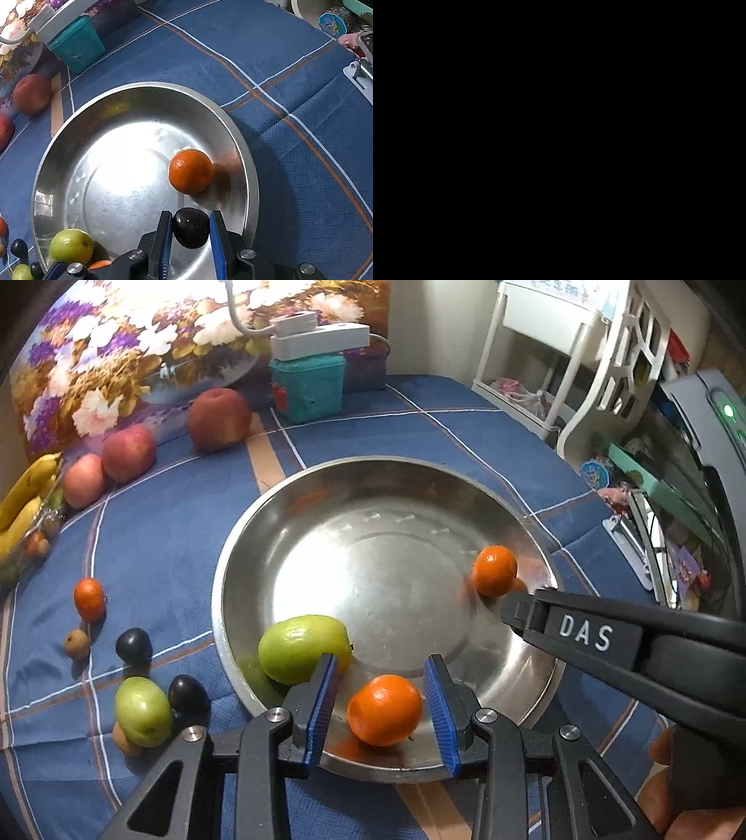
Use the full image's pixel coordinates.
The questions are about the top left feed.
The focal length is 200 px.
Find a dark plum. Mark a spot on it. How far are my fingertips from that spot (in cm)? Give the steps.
Where the fingertips would meet: at (190, 220), depth ≈ 12.9 cm
Dark plum: at (191, 227), depth ≈ 11.4 cm
Forward = object depth − fingertip depth = 11.4 − 12.9 = -1.5 cm
Right of the fingertips ≈ 0.1 cm
Down from the fingertips ≈ 0.0 cm
Straight-line distance = √(forward² + right² + down²) = √((-1.5)² + 0.1² + 0.0²) = 1.5 cm
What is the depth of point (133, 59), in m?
0.26
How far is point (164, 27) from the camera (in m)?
0.28
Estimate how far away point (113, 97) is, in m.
0.20
